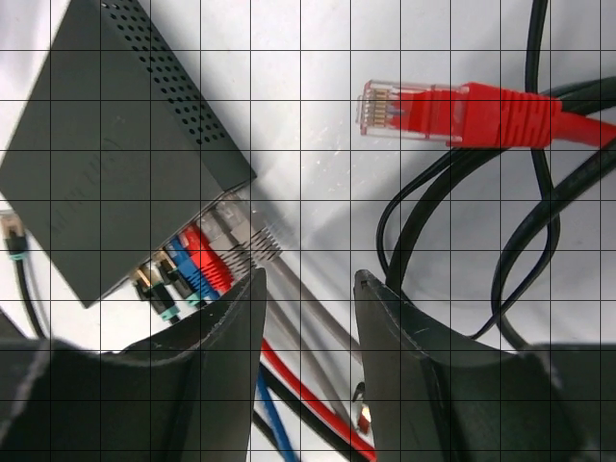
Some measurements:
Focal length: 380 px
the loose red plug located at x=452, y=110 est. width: 1.2 cm
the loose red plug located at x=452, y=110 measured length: 4.5 cm
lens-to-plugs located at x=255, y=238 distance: 16.6 cm
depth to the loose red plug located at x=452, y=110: 8.1 cm
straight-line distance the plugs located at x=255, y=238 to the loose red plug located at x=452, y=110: 10.5 cm
